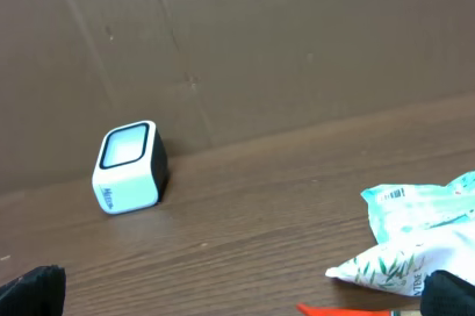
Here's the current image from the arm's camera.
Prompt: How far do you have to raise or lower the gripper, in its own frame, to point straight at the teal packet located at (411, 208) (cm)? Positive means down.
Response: 11.8

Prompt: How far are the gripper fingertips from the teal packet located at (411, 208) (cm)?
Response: 28.9

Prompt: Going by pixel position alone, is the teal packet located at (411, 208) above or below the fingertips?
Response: above

